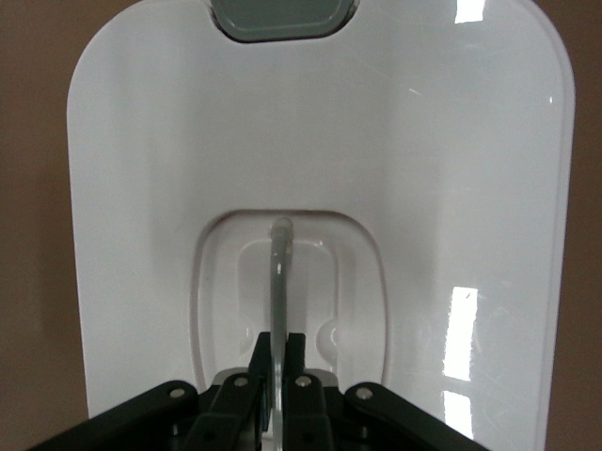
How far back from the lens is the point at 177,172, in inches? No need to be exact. 7 in
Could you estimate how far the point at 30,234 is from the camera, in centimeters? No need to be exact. 38 cm
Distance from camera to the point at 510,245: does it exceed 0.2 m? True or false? False
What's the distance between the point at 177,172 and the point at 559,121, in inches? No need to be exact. 6 in
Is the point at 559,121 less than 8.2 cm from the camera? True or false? False
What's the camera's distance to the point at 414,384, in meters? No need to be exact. 0.17 m
